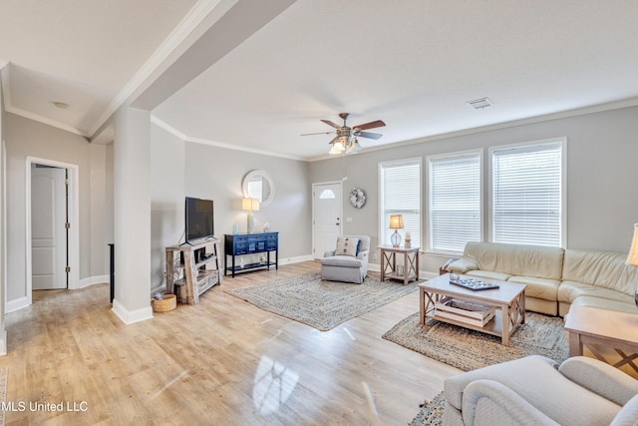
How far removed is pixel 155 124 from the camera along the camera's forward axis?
14.3ft

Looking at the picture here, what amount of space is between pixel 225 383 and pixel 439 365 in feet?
5.58

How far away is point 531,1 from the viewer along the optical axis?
1906 millimetres

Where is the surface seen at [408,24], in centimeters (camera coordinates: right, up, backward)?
(65, 137, -213)

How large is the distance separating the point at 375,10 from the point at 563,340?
3.36 m

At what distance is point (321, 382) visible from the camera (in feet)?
7.21

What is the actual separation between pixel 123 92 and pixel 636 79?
5.45 metres

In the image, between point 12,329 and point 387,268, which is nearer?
point 12,329

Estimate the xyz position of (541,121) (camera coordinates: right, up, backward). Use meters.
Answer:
(3.24, 1.33, -4.28)

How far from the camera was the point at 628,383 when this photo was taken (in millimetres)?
1298

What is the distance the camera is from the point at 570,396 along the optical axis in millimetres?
1310

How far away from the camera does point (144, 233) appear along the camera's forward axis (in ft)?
11.3

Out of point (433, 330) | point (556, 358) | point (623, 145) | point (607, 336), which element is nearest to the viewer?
point (607, 336)

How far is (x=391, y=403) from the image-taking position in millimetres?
1956

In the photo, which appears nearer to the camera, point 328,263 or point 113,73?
point 113,73

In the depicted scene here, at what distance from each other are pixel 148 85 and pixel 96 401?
2.57 metres

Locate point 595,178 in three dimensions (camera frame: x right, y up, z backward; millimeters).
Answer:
(3671, 463, -3902)

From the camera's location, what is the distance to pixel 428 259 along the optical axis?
5.50 meters

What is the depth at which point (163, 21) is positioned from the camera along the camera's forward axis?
2.04 m

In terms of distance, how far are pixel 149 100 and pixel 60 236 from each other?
330 cm

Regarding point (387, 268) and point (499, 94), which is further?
point (387, 268)

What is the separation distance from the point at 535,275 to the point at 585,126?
2123 mm

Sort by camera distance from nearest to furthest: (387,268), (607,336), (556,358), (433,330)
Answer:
1. (607,336)
2. (556,358)
3. (433,330)
4. (387,268)
